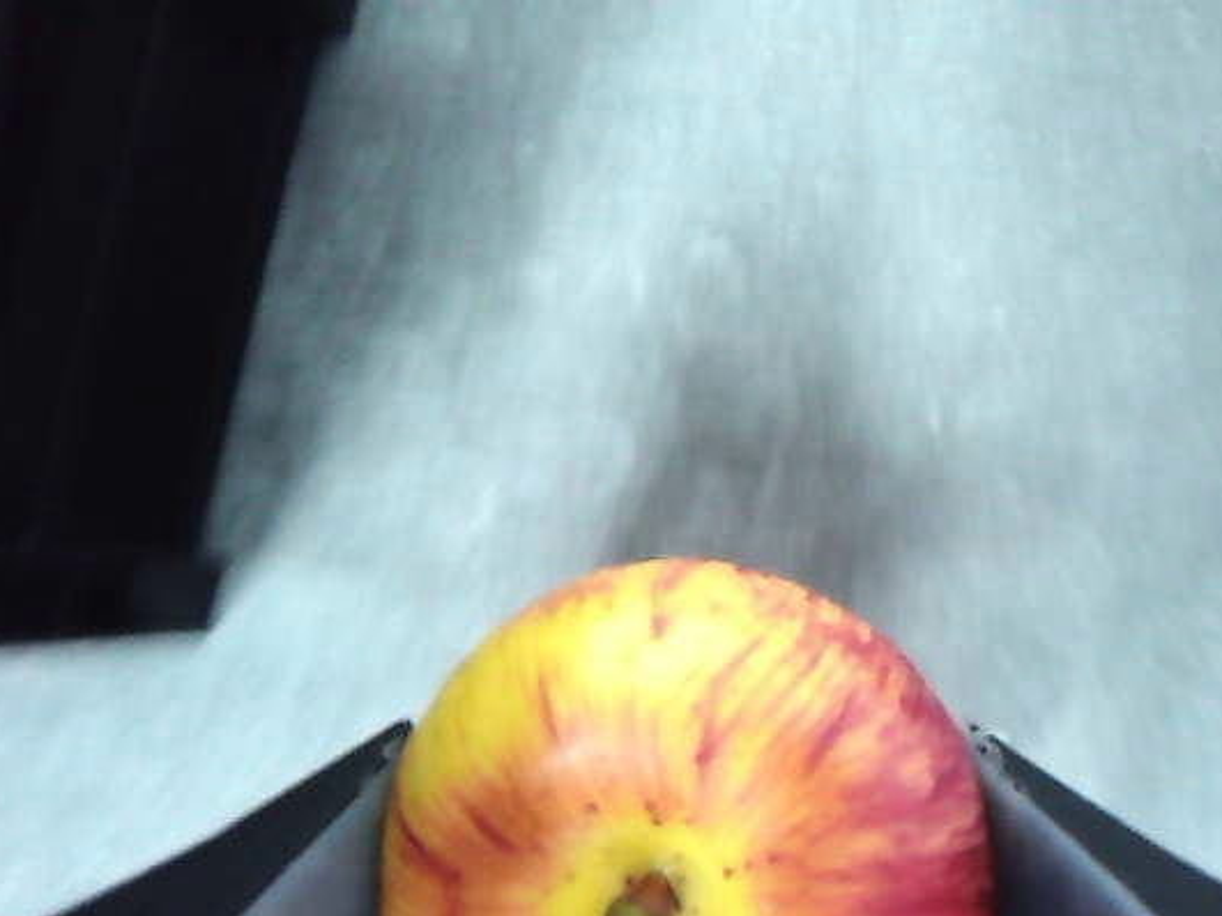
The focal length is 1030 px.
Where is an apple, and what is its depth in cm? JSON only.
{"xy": [689, 799], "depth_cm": 9.5}
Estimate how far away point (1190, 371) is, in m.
0.167
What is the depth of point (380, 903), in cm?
10.8
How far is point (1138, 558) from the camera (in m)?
0.167
